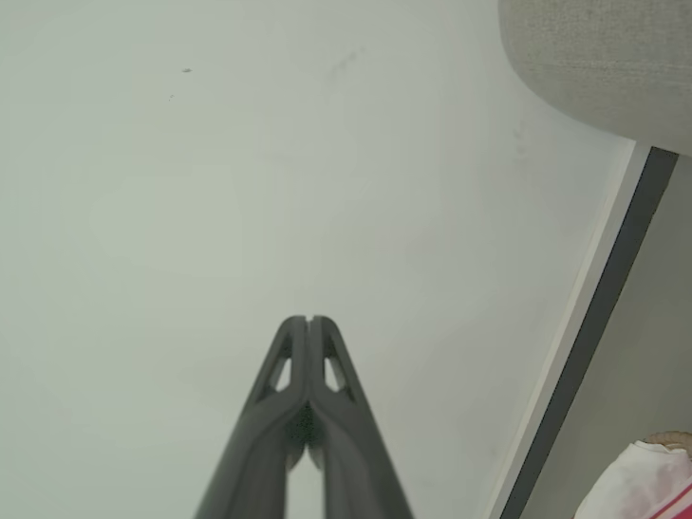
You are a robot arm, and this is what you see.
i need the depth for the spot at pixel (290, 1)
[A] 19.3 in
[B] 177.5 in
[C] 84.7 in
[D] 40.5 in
A

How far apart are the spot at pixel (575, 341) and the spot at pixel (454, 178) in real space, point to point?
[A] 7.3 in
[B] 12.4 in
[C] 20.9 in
B

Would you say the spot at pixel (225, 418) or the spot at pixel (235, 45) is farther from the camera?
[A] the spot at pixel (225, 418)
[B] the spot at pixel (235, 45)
A

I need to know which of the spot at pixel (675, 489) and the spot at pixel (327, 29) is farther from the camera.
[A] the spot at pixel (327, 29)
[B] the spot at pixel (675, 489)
A

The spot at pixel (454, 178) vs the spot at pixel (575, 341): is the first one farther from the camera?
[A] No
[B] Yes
A

